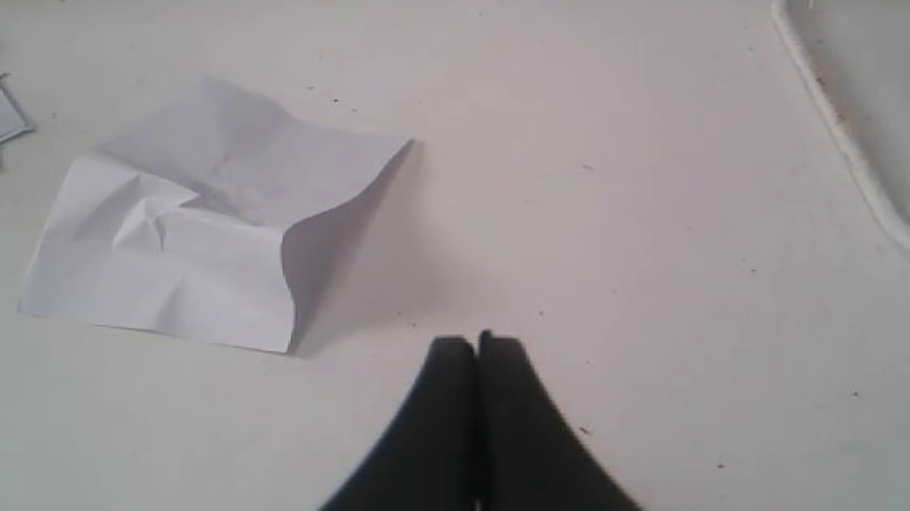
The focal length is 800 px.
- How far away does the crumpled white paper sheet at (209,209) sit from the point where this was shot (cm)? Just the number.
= 29.4
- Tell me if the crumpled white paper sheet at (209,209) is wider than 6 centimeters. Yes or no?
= Yes.
